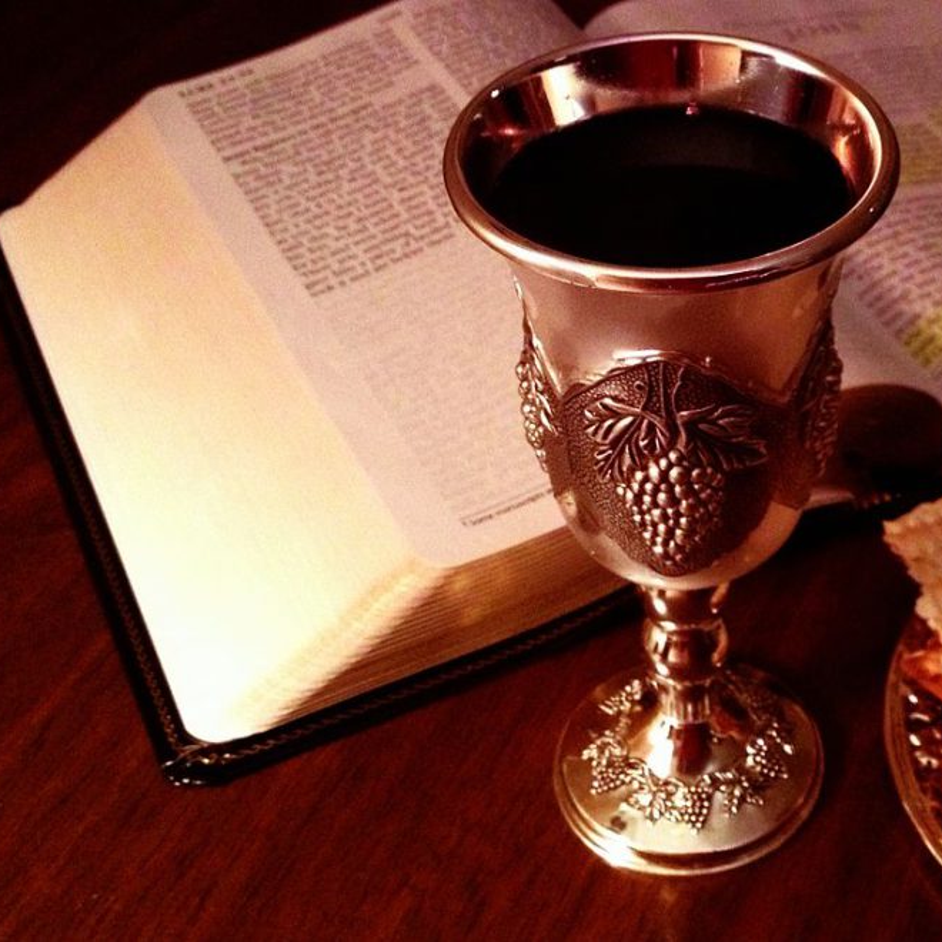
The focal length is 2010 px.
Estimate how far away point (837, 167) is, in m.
0.367
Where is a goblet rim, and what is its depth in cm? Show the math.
Position in the image: (677, 276)
Endpoints: (446, 183), (897, 179)
Apparent size = sqrt((897 - 446)**2 + (183 - 179)**2) = 451 px
Actual size ~ 7.5 cm
Distance = focal length * actual size / apparent size = 2010 * 7.5 / 451 = 33.4 cm
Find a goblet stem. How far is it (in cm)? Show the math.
Position in the image: (687, 751)
Endpoints: (672, 871), (707, 590)
Apparent size = sqrt((707 - 672)**2 + (871 - 590)**2) = 283 px
Actual size ~ 5.9 cm
Distance = focal length * actual size / apparent size = 2010 * 5.9 / 283 = 41.9 cm
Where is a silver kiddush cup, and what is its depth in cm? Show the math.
Position in the image: (680, 428)
Endpoints: (667, 33), (692, 869)
Apparent size = sqrt((692 - 667)**2 + (869 - 33)**2) = 836 px
Actual size ~ 15.4 cm
Distance = focal length * actual size / apparent size = 2010 * 15.4 / 836 = 37.0 cm
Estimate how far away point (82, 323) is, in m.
0.516
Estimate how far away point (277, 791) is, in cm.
41.6
